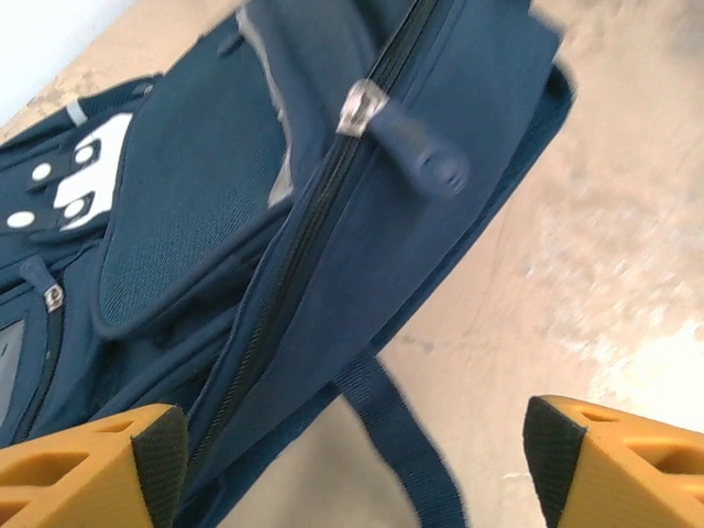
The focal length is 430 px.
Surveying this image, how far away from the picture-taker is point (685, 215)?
26.5cm

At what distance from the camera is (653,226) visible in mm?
265

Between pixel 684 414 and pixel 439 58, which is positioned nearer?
pixel 439 58

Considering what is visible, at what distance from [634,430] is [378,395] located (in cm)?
10.2

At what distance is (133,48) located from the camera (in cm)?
53.0

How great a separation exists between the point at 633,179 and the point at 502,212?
0.090 meters

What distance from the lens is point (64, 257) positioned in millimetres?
254

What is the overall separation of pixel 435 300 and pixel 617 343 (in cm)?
10.1

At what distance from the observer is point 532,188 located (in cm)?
29.8

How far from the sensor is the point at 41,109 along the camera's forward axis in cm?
48.9

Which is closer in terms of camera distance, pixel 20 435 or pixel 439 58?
pixel 439 58

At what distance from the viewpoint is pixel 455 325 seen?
0.830ft

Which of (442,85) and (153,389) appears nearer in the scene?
(442,85)

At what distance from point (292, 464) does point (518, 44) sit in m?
0.217

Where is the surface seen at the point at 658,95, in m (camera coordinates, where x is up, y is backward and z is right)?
(0.127, -0.325, 0.238)

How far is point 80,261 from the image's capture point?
0.814 ft

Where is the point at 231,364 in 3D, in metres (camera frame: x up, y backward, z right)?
(-0.033, -0.138, -0.037)

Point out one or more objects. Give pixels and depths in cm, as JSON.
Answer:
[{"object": "loose strap", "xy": [402, 440], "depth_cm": 16.9}]
